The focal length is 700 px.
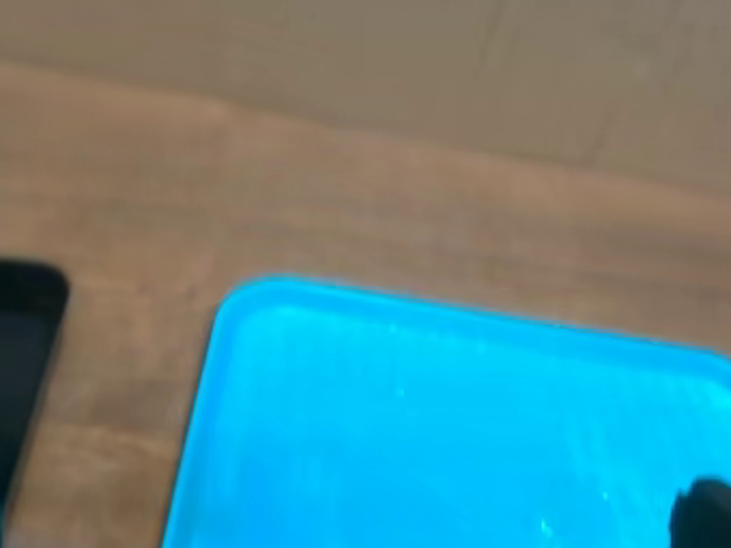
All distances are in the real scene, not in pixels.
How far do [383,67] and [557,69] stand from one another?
164mm

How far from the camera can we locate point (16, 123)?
22.93 inches

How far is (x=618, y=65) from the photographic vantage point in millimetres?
659

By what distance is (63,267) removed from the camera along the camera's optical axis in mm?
483

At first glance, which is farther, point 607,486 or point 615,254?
point 615,254

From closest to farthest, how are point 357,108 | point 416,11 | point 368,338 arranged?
1. point 368,338
2. point 416,11
3. point 357,108

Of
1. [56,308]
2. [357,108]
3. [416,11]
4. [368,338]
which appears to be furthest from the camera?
[357,108]

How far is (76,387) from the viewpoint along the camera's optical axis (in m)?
0.42

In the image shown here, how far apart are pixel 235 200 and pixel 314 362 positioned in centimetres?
17.2

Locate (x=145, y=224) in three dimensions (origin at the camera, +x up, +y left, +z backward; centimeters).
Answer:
(3.8, 17.0, -53.1)

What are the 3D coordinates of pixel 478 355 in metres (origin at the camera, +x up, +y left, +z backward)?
(-0.059, -0.081, -0.509)

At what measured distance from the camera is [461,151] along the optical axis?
70.1cm

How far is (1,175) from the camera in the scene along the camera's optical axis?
0.53 metres

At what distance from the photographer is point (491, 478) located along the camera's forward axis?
43.9cm

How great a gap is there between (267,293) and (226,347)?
5.2cm

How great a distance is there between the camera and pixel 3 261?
1.378 feet

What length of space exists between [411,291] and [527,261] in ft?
0.39

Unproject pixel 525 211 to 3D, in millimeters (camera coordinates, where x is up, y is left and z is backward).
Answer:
(58, -148, -653)

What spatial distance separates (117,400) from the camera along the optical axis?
0.42m

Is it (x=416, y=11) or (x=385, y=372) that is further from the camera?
(x=416, y=11)

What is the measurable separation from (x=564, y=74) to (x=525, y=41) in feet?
0.17

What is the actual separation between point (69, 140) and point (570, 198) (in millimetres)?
463

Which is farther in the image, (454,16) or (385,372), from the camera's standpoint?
(454,16)
